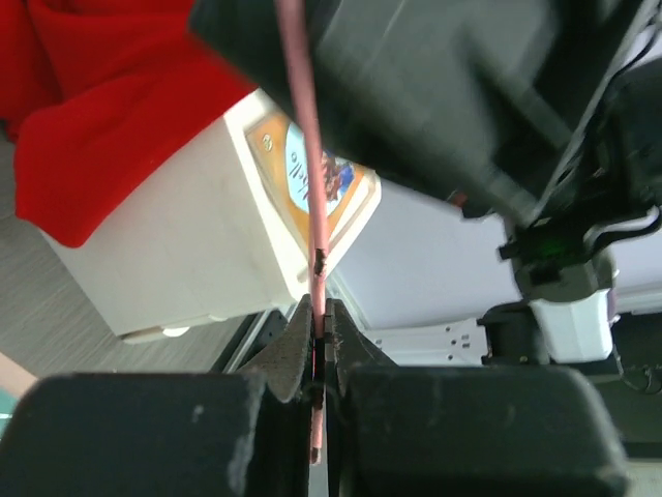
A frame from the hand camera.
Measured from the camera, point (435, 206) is 73 centimetres away.
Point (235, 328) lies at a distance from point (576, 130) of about 56 centimetres.
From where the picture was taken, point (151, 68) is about 29 centimetres away.
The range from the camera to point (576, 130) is 11 centimetres.
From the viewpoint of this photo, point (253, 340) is 63 centimetres away.
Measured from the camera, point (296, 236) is 36 centimetres away.
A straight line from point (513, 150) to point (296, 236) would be 26 centimetres long.
